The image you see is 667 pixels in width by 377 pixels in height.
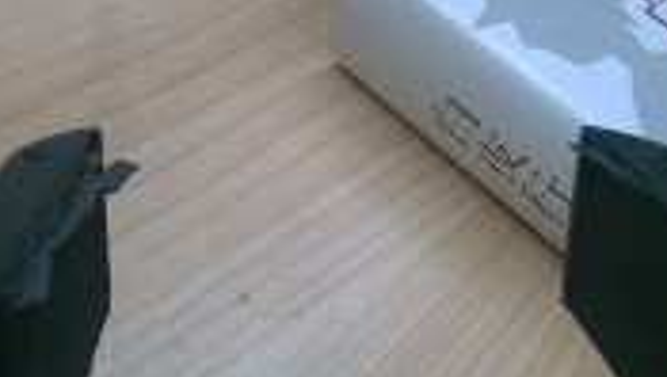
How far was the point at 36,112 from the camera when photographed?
18.6cm

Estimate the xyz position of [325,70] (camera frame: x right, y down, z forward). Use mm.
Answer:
(-2, -31, 216)

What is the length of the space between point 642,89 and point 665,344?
4.64 inches

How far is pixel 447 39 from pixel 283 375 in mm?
80

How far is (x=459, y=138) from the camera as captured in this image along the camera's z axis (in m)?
0.20

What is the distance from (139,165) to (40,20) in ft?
0.17

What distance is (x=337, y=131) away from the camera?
0.670 ft

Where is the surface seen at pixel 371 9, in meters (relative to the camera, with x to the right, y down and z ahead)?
(0.009, -0.042, 0.192)

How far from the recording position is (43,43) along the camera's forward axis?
0.648 feet

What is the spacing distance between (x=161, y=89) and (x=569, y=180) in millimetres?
96

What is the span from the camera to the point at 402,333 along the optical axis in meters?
0.18

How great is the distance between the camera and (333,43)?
0.21 metres

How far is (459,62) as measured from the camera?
18.4 cm

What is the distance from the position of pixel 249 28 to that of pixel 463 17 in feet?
0.20

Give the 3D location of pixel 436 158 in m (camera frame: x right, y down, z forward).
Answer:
(0.025, -0.008, 0.207)

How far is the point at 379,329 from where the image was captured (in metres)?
0.18

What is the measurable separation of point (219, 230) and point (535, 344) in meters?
0.07

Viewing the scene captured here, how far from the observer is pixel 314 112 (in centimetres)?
20.6
